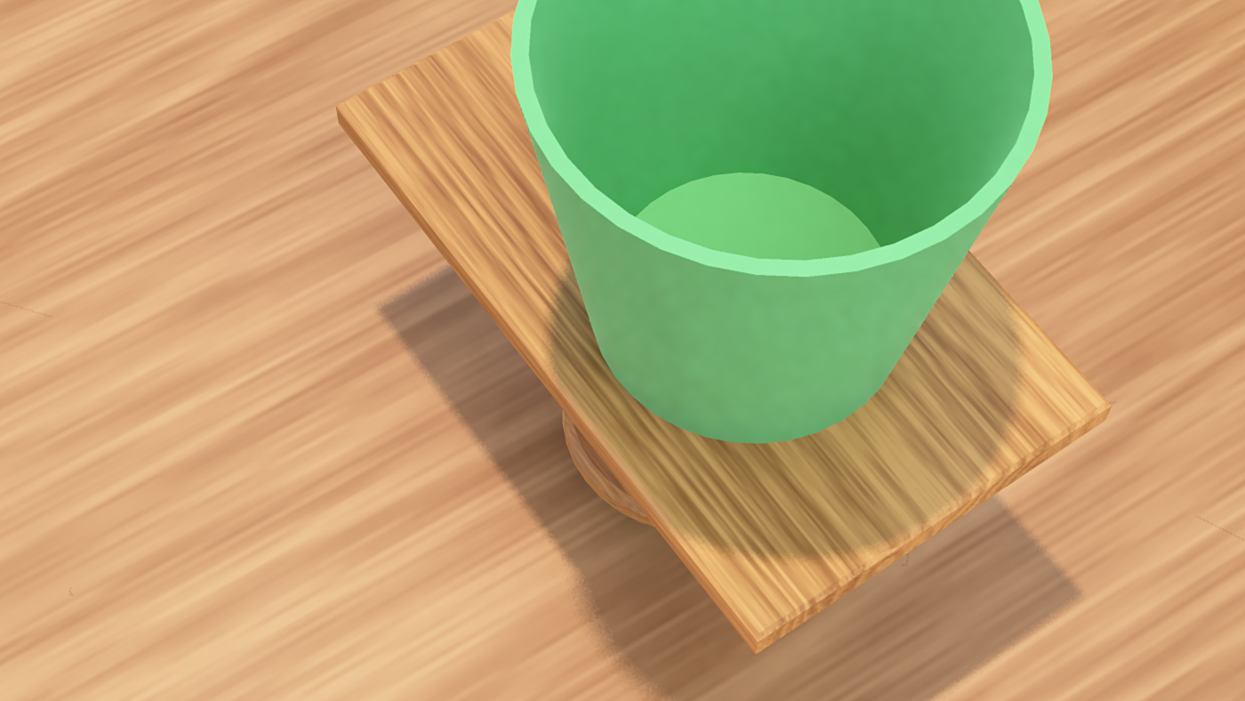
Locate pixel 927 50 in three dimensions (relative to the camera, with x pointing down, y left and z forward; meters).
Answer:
(-0.055, -0.056, 0.402)

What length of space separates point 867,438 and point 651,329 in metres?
0.062

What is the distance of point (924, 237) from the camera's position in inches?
13.70

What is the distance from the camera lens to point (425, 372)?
51.1cm

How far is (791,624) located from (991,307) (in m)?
0.079

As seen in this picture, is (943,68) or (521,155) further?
(521,155)

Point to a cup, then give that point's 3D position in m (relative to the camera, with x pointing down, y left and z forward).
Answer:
[773,180], at (-0.034, -0.031, 0.447)

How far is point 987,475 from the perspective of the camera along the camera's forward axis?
1.374 feet

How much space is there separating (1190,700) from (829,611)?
7.9 centimetres

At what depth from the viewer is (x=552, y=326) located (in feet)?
1.423

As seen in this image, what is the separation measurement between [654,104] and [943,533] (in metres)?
0.129

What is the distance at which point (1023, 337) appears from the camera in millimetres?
434

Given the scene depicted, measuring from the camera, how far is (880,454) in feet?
1.380

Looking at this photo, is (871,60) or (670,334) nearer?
(670,334)

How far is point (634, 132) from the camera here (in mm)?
426

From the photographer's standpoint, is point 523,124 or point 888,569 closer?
point 523,124

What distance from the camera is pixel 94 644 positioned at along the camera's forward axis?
0.476 m

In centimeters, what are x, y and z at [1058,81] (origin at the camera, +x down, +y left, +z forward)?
(-6.8, -11.0, 55.6)
